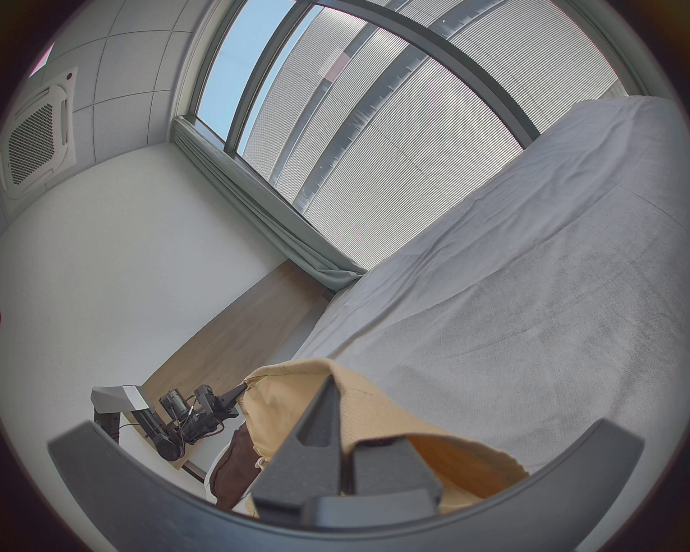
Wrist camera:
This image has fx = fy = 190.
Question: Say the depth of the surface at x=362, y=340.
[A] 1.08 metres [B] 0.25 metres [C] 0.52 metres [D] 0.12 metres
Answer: [C]

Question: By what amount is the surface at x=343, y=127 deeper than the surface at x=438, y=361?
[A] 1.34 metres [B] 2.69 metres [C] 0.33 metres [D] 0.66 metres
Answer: [D]

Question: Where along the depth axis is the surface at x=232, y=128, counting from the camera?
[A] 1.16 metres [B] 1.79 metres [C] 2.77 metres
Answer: [A]

